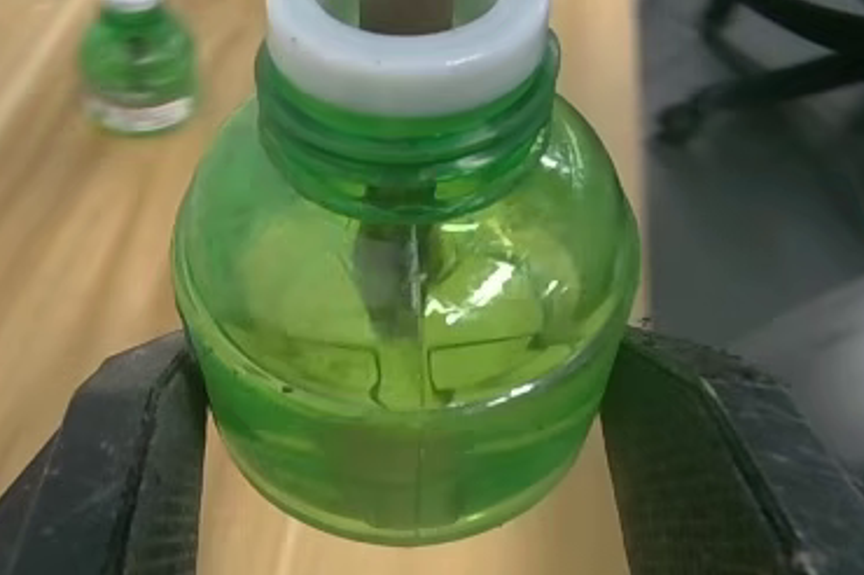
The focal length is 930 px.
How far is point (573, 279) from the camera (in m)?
0.080
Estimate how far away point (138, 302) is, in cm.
28.7
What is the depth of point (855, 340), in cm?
36.6
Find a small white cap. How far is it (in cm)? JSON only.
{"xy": [461, 68], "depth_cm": 6.6}
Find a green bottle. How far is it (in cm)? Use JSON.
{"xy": [409, 251], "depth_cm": 7.6}
